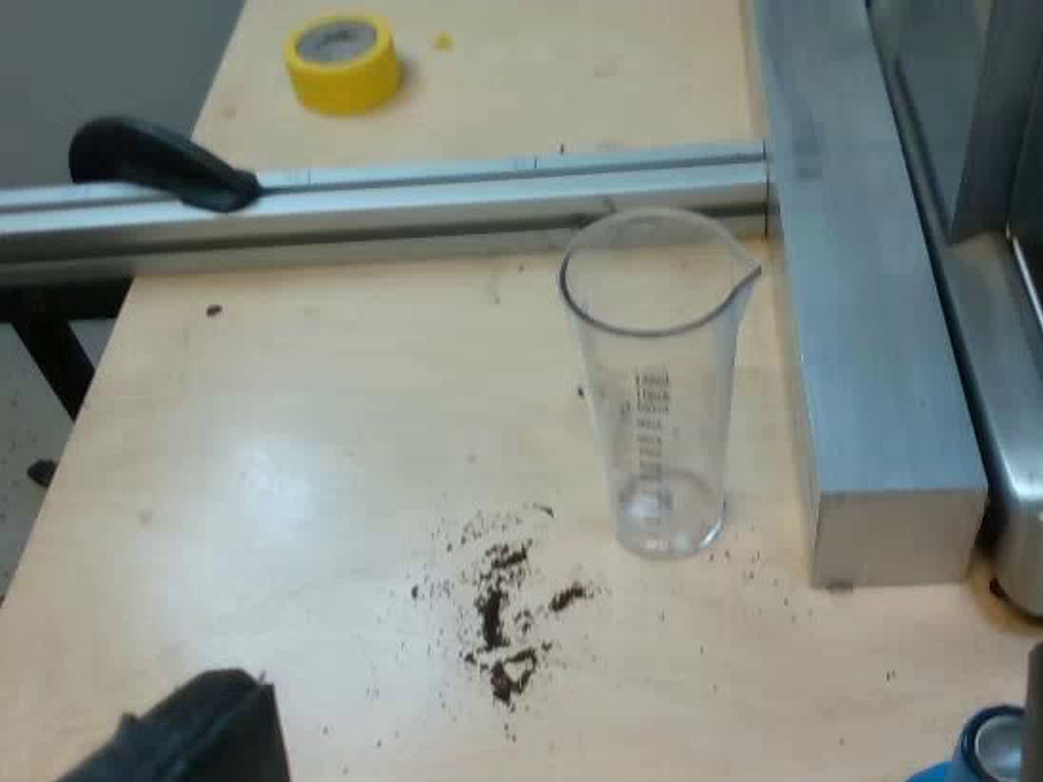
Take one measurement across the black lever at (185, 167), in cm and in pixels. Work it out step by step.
Real span ≈ 9.1 cm
Edges: (72, 143), (278, 188)
Apparent span = √((278 − 72)² + (188 − 143)²) = 211 px
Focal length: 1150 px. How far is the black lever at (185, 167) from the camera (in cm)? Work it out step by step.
Depth = focal length × real span ÷ apparent span = 1150 × 9.1 ÷ 211 = 49.6 cm
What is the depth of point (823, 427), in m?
0.37
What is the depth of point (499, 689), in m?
0.38
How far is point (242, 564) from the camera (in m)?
0.42
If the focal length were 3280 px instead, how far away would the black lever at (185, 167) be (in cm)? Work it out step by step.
Depth = focal length × real span ÷ apparent span = 3280 × 9.1 ÷ 211 = 141.5 cm
